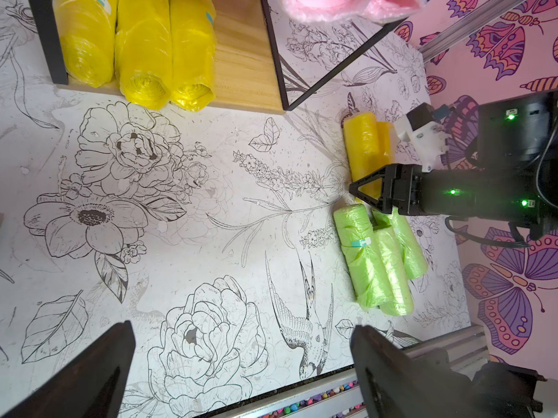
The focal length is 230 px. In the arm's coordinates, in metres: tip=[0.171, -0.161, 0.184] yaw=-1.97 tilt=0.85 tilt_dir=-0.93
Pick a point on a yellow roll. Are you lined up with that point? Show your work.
Yellow roll: at (364, 145)
Where the gripper would land if lowered straight down: (159, 294)
Offset right in the picture ≈ 0.311 m
Offset up in the picture ≈ 0.212 m
Picture right, in the arm's axes = (cos(yaw), sin(yaw)) = (cos(-1.97), sin(-1.97)) = (-0.389, -0.921)
Picture up, in the arm's axes = (-sin(yaw), cos(yaw)) = (0.921, -0.389)
Move = offset right * picture right + offset up * picture up = 0.311 * (-0.389, -0.921) + 0.212 * (0.921, -0.389) = (0.074, -0.369) m
Goal = tip + move = (0.171, -0.161) + (0.074, -0.369) = (0.245, -0.530) m
Distance to move = sqrt(0.074^2 + (-0.369)^2) = 0.376 m
Lined up (within 0.02 m)? 0.376 >= 0.02, so no
